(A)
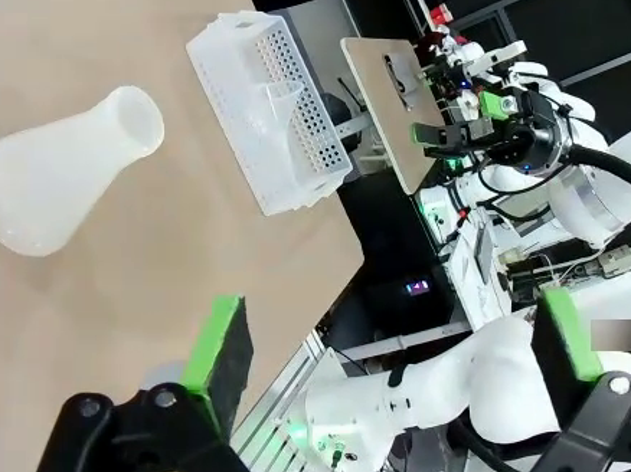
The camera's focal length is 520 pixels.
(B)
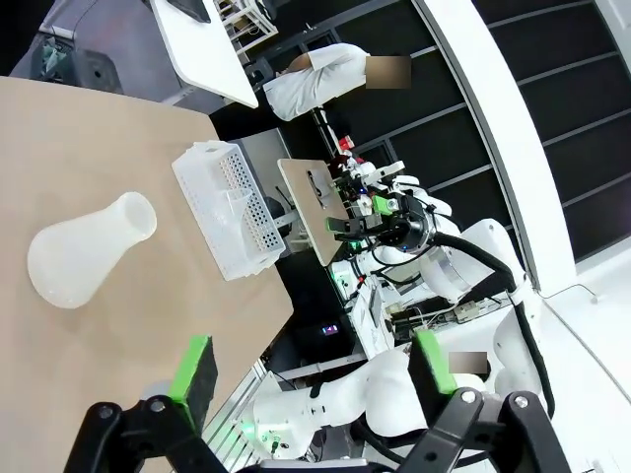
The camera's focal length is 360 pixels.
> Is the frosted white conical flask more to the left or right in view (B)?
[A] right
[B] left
[B]
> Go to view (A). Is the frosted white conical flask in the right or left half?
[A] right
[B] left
[B]
